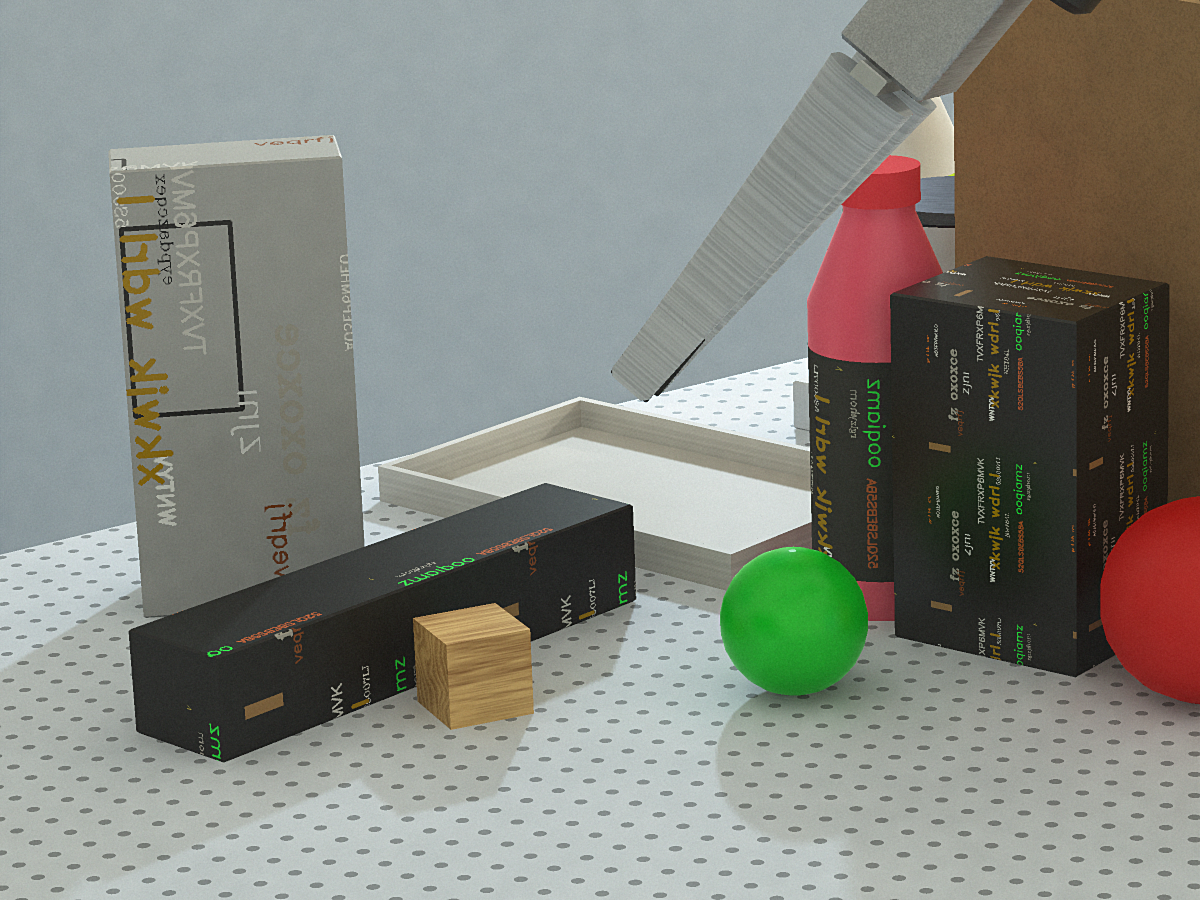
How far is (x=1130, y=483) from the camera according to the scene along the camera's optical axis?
130.3 centimetres

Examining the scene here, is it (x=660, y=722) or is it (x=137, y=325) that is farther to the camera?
(x=137, y=325)

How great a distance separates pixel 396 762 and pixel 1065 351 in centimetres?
26.4

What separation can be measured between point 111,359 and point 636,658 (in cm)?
254.1

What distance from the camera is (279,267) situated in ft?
4.456

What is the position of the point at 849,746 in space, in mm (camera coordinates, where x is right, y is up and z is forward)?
(83, -99, 1243)

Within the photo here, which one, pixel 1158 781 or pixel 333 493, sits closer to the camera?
pixel 1158 781

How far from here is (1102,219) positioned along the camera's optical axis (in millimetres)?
1366

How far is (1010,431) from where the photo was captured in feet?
4.219

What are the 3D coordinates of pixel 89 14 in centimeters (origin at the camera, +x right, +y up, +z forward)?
(-50.6, 43.2, 370.9)

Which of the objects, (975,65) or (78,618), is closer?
(975,65)

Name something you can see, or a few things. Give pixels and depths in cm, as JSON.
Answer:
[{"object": "box", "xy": [365, 614], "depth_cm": 128.5}]

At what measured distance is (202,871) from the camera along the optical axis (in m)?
1.163

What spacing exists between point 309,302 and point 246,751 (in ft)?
0.622

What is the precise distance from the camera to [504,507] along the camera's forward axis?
4.523ft

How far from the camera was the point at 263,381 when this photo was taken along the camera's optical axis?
137.0 centimetres

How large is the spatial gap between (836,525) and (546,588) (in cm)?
10.8

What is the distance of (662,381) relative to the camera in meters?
1.144
